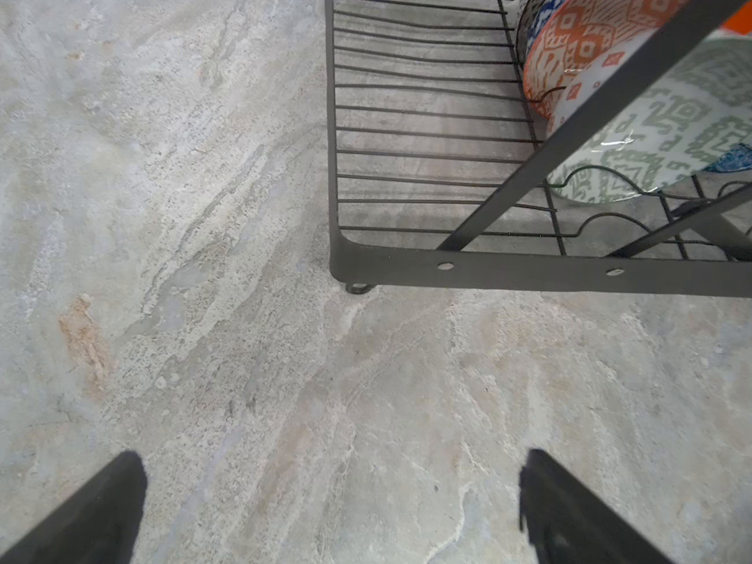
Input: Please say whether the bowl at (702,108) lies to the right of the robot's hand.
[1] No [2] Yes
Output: [2]
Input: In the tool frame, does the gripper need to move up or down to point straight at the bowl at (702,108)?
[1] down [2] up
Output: [2]
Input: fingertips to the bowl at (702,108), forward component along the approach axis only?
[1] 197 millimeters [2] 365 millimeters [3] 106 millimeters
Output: [1]
